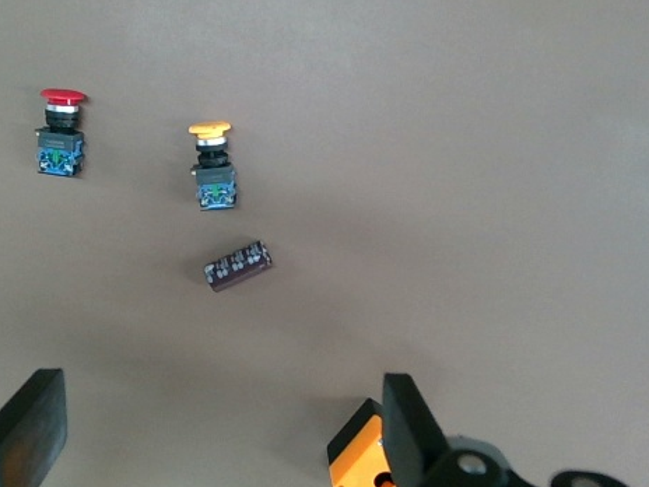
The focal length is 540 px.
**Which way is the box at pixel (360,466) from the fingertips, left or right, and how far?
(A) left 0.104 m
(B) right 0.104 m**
B

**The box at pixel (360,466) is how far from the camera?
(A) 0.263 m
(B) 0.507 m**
B

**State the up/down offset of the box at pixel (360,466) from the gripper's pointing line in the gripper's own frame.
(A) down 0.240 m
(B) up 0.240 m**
A

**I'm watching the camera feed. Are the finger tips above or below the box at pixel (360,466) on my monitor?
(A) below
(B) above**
B

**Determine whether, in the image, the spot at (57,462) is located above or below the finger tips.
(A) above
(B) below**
B

